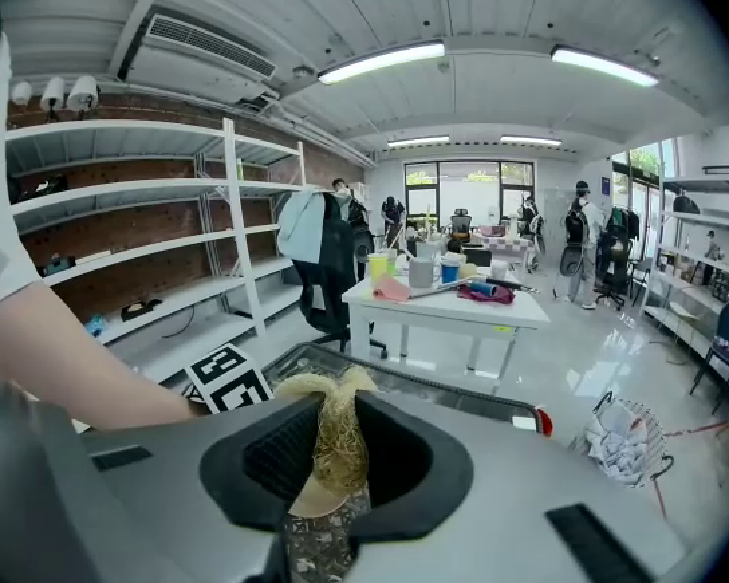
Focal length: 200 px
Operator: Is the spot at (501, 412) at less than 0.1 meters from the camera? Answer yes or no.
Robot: No
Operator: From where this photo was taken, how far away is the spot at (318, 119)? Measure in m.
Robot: 2.855 meters
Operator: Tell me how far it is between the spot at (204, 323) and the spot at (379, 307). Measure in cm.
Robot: 192.1 centimeters
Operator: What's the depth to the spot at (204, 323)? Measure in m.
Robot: 1.624 meters
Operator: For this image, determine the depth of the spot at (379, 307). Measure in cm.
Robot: 61.8 centimeters
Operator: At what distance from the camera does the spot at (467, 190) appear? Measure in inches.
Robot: 172.3 inches
